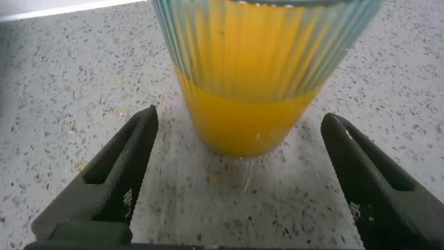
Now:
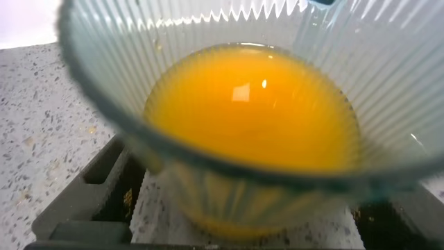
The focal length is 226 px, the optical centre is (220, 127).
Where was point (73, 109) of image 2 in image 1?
[102, 64]
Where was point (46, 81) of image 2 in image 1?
[77, 43]
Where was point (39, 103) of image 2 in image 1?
[73, 59]
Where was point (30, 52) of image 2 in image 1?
[59, 19]
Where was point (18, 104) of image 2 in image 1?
[56, 61]
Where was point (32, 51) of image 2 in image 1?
[62, 18]
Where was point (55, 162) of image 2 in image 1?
[92, 104]
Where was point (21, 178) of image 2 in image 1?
[67, 115]
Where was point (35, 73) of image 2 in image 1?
[67, 37]
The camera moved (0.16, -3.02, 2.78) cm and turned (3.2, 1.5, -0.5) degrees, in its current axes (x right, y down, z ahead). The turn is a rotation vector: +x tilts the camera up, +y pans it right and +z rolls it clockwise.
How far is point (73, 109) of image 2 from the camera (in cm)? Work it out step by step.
Match in image 1: (102, 64)
Lens distortion: small
Corrected for the turn = (102, 64) rotated by (-3.2, -1.5, 0.5) degrees = (97, 76)
Shift in y = 76 - 109 = -33 px
Pixels from centre = 76 - 127 = -51 px
Depth = (focal length * move down - pixels from centre * move ahead) / shift = (226 * (-3.02) - (-51) * 2.78) / (-33) = (-682.52 - (-141.78)) / (-33) = -540.74 / (-33) = 16.4 cm
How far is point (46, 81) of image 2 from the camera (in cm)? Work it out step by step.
Match in image 1: (77, 43)
Lens distortion: small
Corrected for the turn = (77, 43) rotated by (-3.2, -1.5, 0.5) degrees = (72, 55)
Shift in x = 72 - 46 = 26 px
Pixels from centre = 72 - 220 = -148 px
Depth = (focal length * move right - pixels from centre * move ahead) / shift = (226 * 0.16 - (-148) * 2.78) / 26 = (36.16 - (-411.44)) / 26 = 447.6 / 26 = 17.2 cm
